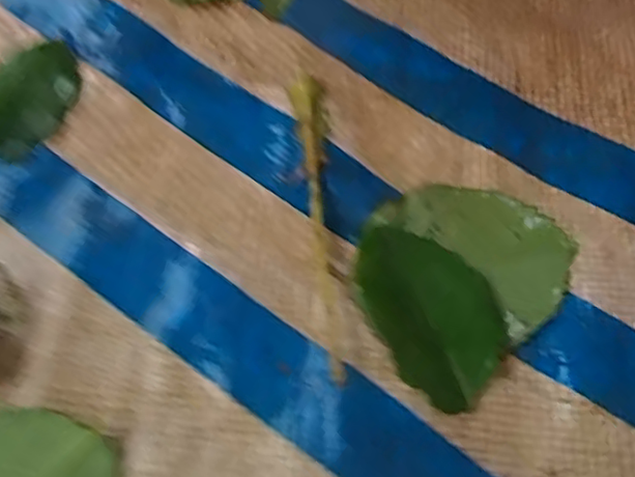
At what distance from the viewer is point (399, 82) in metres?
0.175

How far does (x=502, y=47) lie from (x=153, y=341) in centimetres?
12.7

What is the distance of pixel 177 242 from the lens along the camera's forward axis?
153 mm

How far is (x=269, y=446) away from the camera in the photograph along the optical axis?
0.430 ft

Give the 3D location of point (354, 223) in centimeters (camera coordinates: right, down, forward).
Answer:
(0.9, -0.4, 15.6)

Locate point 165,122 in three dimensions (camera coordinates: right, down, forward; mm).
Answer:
(-41, -31, 167)

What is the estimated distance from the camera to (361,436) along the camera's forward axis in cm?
13.1

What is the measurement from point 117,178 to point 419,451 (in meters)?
0.099

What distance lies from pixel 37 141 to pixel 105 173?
0.060 ft

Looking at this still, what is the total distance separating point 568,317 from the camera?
143mm

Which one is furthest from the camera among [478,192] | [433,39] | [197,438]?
[433,39]

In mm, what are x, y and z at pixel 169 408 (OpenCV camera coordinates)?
(-32, 37, 135)

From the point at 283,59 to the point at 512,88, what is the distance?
65mm

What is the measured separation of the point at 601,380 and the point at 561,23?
0.106 meters

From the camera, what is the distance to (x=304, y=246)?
0.498ft

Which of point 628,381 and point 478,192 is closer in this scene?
point 628,381

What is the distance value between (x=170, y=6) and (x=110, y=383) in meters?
0.108

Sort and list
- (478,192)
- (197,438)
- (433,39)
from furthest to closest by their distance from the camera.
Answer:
(433,39) > (478,192) > (197,438)

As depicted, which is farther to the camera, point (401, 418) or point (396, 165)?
point (396, 165)

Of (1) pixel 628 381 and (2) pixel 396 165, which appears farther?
(2) pixel 396 165

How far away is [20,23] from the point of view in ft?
0.570

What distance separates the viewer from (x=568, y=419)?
135 mm

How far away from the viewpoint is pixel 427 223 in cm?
15.7
